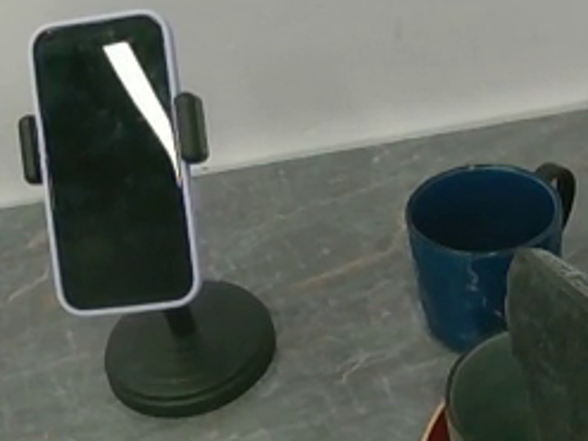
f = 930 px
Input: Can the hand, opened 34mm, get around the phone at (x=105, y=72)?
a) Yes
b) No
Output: b
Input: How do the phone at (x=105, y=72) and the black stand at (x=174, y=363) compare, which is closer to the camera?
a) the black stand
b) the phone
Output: b
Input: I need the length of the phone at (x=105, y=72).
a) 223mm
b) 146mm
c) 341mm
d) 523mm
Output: b
